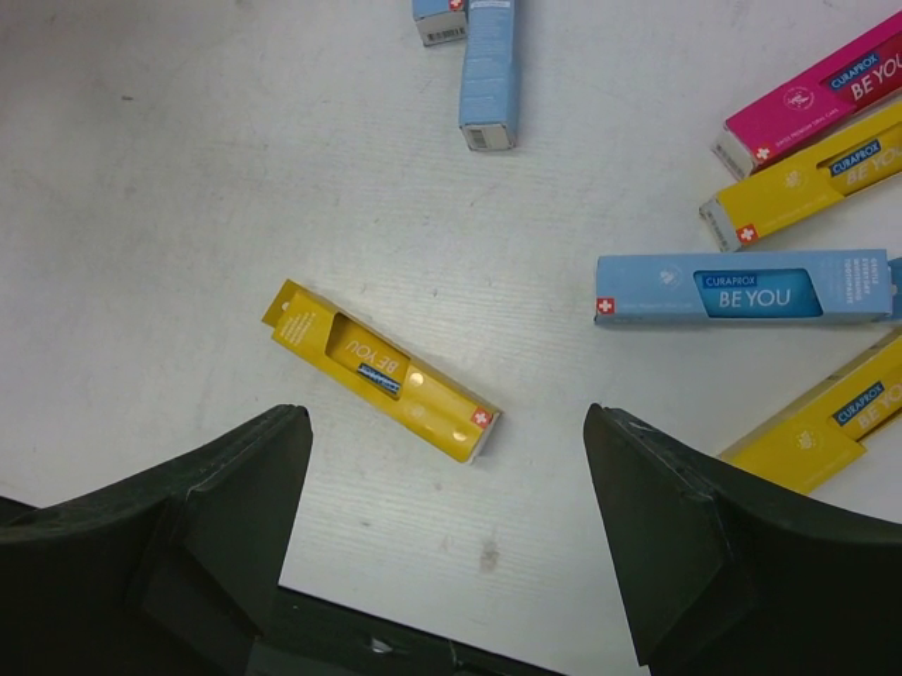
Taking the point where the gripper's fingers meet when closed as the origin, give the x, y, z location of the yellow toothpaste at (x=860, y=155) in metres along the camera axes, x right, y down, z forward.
(0.240, -0.123, 0.166)

